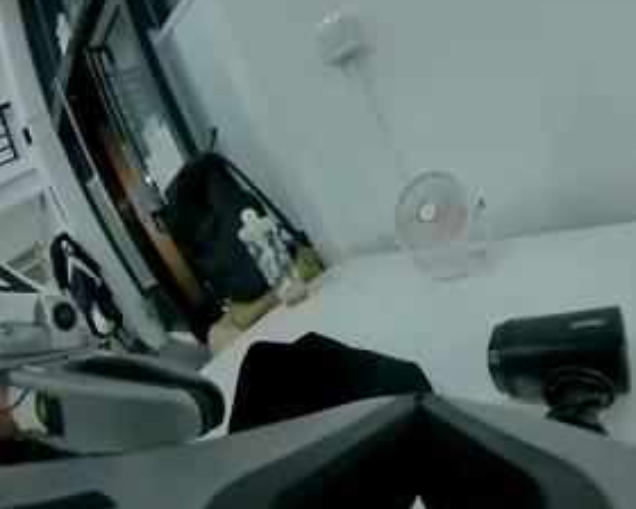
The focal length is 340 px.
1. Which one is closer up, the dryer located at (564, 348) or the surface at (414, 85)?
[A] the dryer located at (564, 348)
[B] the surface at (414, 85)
[A] the dryer located at (564, 348)
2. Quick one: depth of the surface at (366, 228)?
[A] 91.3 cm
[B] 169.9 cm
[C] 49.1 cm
[A] 91.3 cm
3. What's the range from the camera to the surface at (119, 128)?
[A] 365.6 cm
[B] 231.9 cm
[B] 231.9 cm
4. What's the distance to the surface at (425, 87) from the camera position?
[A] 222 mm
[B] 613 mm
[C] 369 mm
[B] 613 mm
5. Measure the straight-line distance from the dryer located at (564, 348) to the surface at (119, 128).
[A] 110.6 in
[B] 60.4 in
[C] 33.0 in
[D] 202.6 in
[A] 110.6 in
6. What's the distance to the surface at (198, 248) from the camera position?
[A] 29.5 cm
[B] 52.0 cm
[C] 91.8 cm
[C] 91.8 cm
